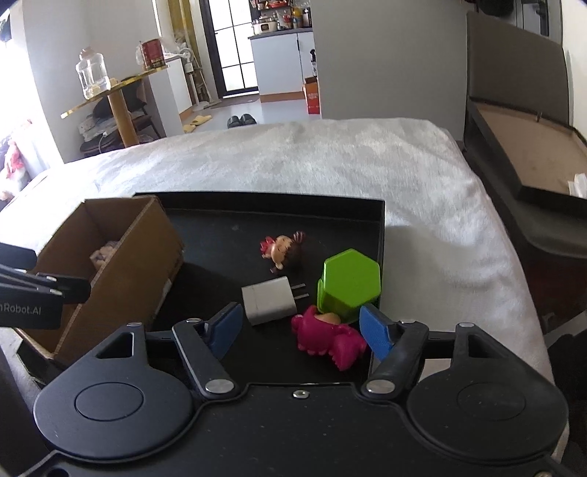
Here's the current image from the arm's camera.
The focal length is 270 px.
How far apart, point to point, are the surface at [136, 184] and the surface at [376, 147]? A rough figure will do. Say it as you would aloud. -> fifty-one centimetres
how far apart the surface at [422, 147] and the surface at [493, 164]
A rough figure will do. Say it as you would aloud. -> fifteen centimetres
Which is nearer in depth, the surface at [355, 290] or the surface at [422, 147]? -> the surface at [355, 290]
